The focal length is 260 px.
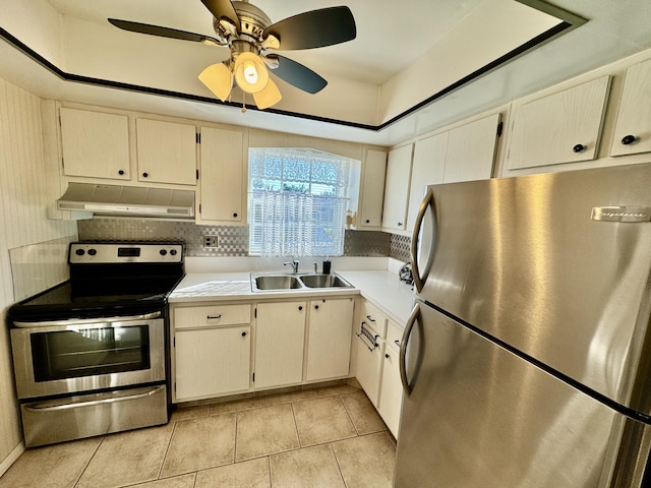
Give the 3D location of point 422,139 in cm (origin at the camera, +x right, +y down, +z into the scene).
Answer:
(75, -81, 204)

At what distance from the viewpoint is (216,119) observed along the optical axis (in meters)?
2.03

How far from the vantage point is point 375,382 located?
1.95 m

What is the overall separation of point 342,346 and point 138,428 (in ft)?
5.07

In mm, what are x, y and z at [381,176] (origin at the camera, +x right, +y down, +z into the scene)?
(555, -665, 2596)

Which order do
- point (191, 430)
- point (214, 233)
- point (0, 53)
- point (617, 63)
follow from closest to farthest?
point (617, 63)
point (0, 53)
point (191, 430)
point (214, 233)

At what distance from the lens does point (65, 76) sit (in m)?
1.46

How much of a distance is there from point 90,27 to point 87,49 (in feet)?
0.42

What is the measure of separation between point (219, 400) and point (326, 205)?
1.92 meters

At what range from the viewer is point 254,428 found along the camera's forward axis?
189 cm

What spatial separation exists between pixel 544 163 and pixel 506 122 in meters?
0.35

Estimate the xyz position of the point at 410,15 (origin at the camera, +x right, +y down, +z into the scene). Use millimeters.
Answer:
(443, -1190, 1375)

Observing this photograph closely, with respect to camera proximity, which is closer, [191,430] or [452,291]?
[452,291]

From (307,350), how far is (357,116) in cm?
192

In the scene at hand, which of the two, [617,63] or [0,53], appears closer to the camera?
[617,63]

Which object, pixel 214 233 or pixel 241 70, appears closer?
pixel 241 70

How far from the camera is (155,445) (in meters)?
1.72

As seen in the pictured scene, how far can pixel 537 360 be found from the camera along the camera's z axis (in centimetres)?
73

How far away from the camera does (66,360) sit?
64.5 inches

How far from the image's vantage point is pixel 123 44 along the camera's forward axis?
1.58 m

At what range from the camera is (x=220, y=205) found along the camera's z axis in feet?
7.25

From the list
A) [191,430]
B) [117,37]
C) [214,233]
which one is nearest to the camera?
[117,37]

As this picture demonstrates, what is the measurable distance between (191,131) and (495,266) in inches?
86.9
